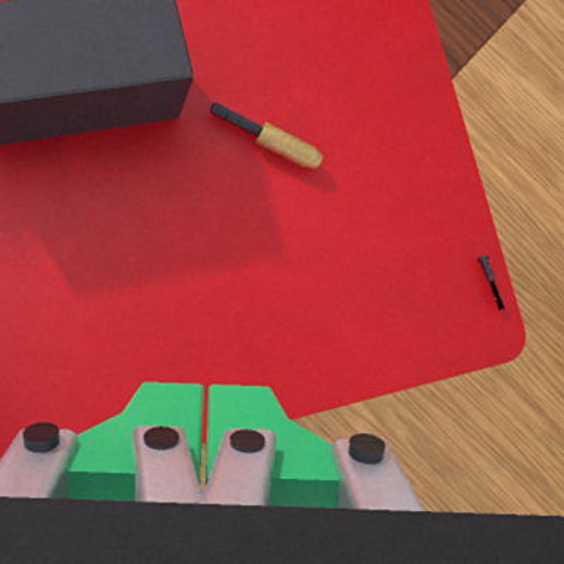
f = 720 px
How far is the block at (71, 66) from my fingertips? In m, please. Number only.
0.254
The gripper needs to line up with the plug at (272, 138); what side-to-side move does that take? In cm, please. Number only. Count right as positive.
+3.0
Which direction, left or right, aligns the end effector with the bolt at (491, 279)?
right
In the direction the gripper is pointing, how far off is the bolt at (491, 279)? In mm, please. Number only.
282
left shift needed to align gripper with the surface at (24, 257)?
yes
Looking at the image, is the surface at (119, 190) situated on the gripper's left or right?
left
